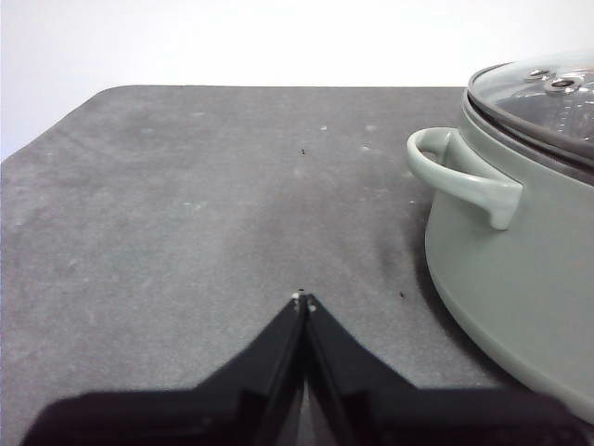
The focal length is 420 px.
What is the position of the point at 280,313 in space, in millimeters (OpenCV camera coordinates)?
(-6, 24, 115)

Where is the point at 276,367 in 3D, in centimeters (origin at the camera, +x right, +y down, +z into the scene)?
(-0.6, 2.9, 8.6)

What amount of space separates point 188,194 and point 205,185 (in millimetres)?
24

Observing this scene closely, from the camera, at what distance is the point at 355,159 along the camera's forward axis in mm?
496

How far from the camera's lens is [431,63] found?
0.729m

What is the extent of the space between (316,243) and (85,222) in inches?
8.23

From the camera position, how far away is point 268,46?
0.710m

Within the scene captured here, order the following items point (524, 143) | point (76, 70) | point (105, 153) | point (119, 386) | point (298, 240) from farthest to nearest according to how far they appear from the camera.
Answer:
point (76, 70)
point (105, 153)
point (298, 240)
point (119, 386)
point (524, 143)

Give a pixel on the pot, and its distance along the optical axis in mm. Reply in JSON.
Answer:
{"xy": [520, 280], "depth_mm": 207}

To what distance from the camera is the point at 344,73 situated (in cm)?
73.5

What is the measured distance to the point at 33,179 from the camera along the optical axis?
0.447 metres

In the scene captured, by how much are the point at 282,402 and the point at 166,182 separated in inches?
15.37

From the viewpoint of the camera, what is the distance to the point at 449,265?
257 millimetres

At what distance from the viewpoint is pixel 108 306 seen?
0.293m

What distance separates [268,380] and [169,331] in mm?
214

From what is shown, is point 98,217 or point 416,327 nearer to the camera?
point 416,327

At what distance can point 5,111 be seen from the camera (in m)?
0.762

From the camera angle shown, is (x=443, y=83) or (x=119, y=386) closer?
(x=119, y=386)
